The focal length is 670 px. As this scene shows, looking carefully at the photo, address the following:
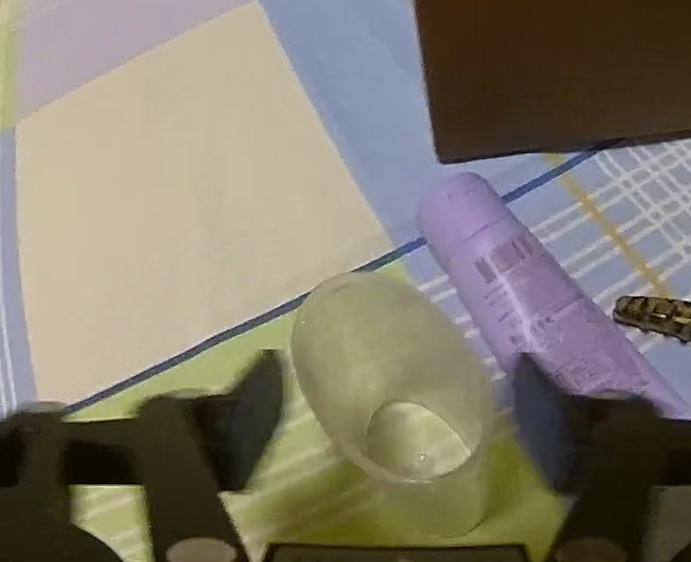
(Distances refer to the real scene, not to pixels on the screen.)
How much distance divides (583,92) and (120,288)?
189 millimetres

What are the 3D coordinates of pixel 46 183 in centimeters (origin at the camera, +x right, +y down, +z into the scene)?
(-14.2, -4.3, 29.1)

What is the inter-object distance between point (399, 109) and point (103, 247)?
0.137m

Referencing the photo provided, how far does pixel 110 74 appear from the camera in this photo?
0.323 meters

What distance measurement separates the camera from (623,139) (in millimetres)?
244

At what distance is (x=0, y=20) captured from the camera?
0.382m

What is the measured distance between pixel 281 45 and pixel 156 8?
0.096m

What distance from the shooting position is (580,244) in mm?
227

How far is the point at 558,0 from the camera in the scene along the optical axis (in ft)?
0.594

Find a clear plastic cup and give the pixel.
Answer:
(394, 395)

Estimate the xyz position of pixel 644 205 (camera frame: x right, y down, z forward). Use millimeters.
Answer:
(111, -27, 228)

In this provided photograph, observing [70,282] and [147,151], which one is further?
[147,151]

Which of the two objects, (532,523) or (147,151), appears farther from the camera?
(147,151)

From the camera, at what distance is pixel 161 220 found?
10.48 inches

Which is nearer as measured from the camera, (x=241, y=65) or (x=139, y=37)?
(x=241, y=65)

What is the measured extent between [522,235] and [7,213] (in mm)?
233

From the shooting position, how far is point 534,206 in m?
0.238

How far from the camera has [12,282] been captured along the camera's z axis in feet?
0.869

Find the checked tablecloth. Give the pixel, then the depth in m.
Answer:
[126,136], 0.296 m
